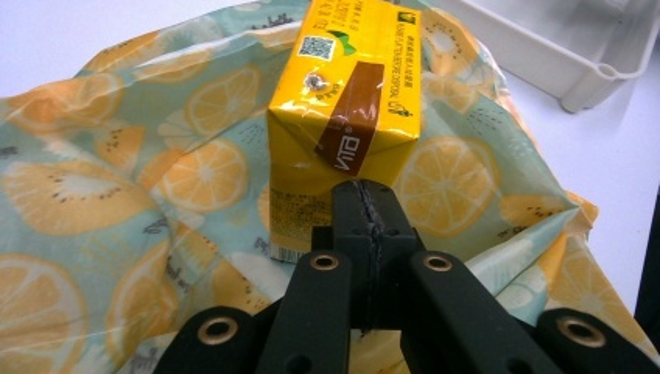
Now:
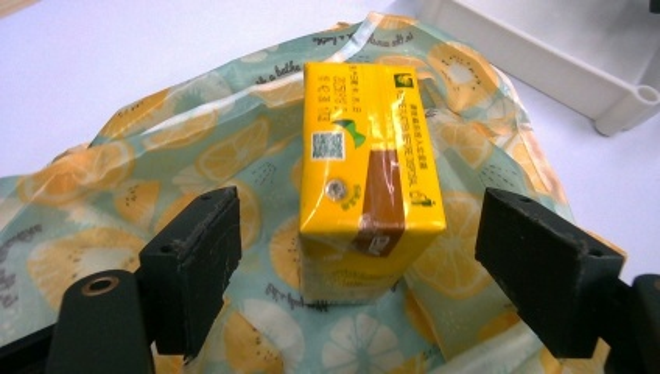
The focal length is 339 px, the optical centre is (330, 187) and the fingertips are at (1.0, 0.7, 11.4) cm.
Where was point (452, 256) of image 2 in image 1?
[444, 196]
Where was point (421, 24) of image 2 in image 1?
out of view
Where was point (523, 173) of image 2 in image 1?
[509, 113]
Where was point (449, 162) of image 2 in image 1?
[437, 112]
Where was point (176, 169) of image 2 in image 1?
[164, 113]
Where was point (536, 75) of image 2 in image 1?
[506, 57]
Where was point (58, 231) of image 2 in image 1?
[35, 157]
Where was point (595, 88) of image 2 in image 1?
[560, 66]
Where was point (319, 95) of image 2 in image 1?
[320, 10]
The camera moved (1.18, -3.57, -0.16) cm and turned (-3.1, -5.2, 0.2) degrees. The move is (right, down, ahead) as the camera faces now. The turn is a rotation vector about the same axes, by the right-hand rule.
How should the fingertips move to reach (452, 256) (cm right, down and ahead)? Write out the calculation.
In image 1: (444, 196)
Lens distortion: small
Corrected for the turn = (444, 196) rotated by (3.1, 5.2, -0.2) degrees = (479, 177)
Disparity in y = 177 - 256 = -79 px
Pixels from centre = 177 - 187 = -10 px
Depth = (focal length * move down - pixels from centre * move ahead) / disparity = (339 * (-3.57) - (-10) * (-0.16)) / (-79) = (-1210.23 - 1.6) / (-79) = -1211.83 / (-79) = 15.3 cm
Right of the camera = (x - centre x) * depth / focal length = (452 - 330) * 15.3 / 339 = 5.5 cm
Down from the camera = (y - centre y) * depth / focal length = (256 - 187) * 15.3 / 339 = 3.1 cm
Offset = (right, down, depth) - fingertips = (5.5, 3.1, 15.3) - (1.0, 0.7, 11.4) = (4.5, 2.4, 3.9) cm
Between the fingers? no
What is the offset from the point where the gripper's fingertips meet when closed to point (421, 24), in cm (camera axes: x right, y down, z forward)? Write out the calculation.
In image 1: out of view, so can't triangulate
Depth by eye ≈ 18.8 cm
Right of the camera = (x - centre x) * depth / focal length = (421 - 330) * 18.8 / 339 = 5.0 cm
Down from the camera = (y - centre y) * depth / focal length = (24 - 187) * 18.8 / 339 = -9.0 cm
Offset = (right, down, depth) - fingertips = (5.0, -9.0, 18.8) - (1.0, 0.7, 11.4) = (4.0, -9.7, 7.4) cm
Between the fingers? no
